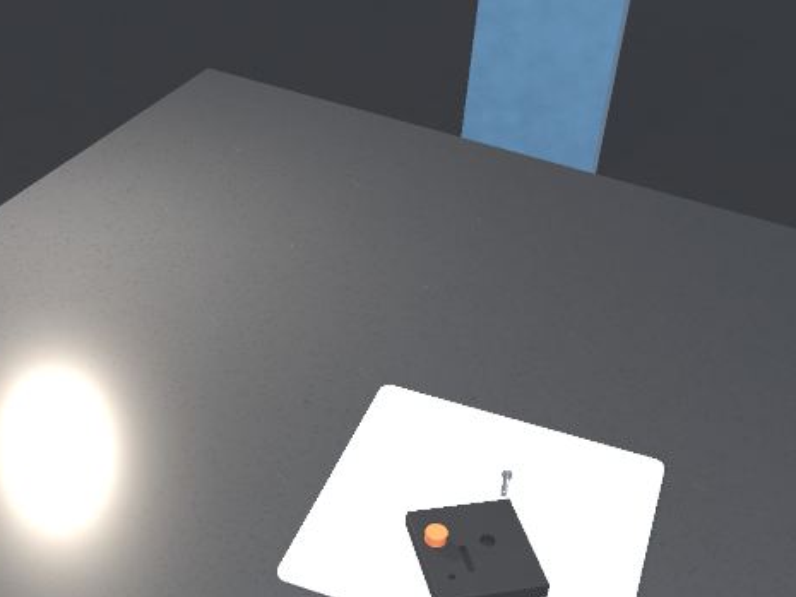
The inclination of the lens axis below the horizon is 35 deg.
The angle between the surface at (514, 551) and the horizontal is 0 deg.
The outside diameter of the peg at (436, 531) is 2.0 cm.
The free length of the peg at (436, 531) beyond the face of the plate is 0.9 cm.
